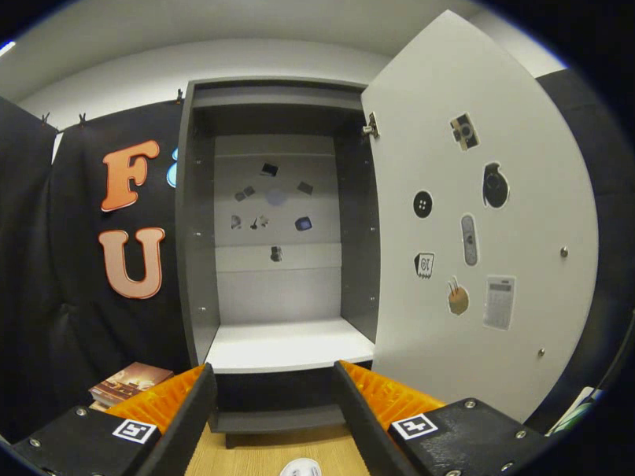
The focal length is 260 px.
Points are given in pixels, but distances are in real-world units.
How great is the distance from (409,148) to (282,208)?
425 mm

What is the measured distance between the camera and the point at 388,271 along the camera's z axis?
443 millimetres

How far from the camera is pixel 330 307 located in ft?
2.356

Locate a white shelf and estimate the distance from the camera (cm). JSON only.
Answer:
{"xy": [288, 345], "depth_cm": 49.2}

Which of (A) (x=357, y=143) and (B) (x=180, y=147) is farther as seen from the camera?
(A) (x=357, y=143)

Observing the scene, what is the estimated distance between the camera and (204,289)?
1.579 ft

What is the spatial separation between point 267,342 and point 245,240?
31.8 cm

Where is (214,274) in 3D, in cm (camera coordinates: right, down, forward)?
(-25.9, 10.5, 60.8)

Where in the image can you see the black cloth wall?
(0,265)

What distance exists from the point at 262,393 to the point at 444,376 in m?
0.459

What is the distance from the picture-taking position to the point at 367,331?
548mm

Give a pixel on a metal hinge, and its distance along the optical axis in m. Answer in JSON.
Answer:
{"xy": [370, 127], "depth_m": 0.470}

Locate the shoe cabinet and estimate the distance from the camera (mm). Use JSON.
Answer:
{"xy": [276, 226], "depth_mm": 701}

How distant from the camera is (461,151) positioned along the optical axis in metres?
0.266

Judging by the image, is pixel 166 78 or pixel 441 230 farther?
pixel 166 78

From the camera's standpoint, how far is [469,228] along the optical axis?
26.9 centimetres

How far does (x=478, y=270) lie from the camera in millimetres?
252

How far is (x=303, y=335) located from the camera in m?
0.558

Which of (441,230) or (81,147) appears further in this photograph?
(81,147)

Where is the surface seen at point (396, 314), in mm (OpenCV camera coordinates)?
(138, 143, 407)

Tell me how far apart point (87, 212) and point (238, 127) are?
716 millimetres
